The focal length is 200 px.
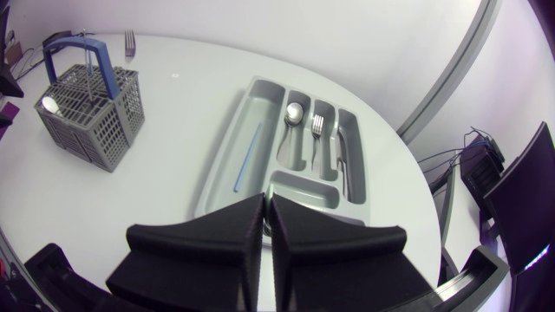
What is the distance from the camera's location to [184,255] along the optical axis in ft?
0.120

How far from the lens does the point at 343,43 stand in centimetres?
61.6

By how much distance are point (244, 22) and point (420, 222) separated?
831 mm

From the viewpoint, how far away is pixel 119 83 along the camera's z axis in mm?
242

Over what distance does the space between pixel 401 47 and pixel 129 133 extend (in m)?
0.889

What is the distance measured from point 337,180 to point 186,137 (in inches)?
11.65

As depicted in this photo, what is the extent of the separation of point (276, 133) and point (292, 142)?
0.080 metres

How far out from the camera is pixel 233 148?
372 millimetres

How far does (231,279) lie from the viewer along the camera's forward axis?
35 millimetres

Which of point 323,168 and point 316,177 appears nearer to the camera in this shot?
point 316,177

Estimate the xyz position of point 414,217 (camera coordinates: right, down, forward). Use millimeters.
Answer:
(374, 186, 382)

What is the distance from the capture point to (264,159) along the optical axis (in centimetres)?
36.2

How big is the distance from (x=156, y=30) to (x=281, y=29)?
51.3 cm

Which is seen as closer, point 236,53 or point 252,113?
point 252,113

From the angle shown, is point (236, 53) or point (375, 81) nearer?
point (236, 53)

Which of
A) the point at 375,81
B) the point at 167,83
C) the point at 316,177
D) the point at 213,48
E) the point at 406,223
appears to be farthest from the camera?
the point at 375,81

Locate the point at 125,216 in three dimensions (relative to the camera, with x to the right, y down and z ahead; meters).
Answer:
(-0.227, 0.111, 0.235)

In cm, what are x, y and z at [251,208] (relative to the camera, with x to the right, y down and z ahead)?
(-0.7, 2.5, 7.6)

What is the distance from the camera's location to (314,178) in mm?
326

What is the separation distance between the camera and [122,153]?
0.948ft

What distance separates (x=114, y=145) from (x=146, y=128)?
0.097 m

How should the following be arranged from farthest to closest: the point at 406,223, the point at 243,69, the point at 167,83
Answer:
the point at 243,69 → the point at 167,83 → the point at 406,223

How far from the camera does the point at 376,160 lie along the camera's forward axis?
0.475 meters
